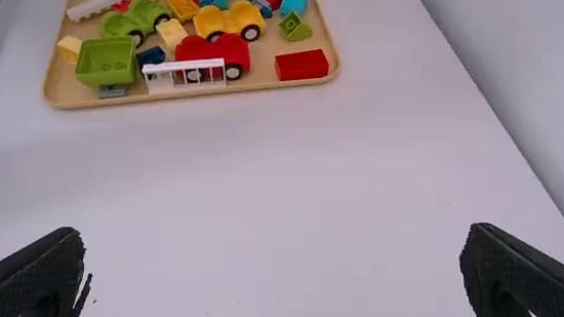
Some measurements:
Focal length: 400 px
Someone sees this photo directly on a screen. Which half, right or left, should they look at to find the green box at x=106, y=61?
left
To drop the green box at x=106, y=61 out of the shot soonest, which way should the camera pan, left or right?
right
